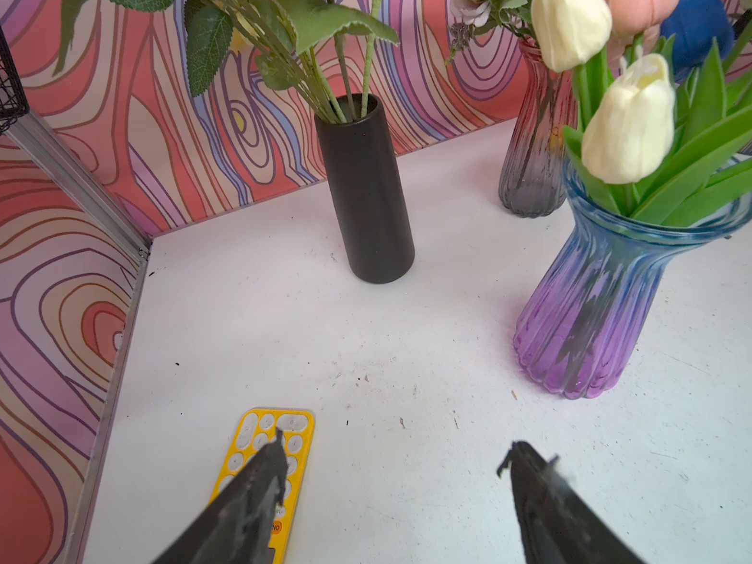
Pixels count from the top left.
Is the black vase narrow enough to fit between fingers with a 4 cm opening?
no
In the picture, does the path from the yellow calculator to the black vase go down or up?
up
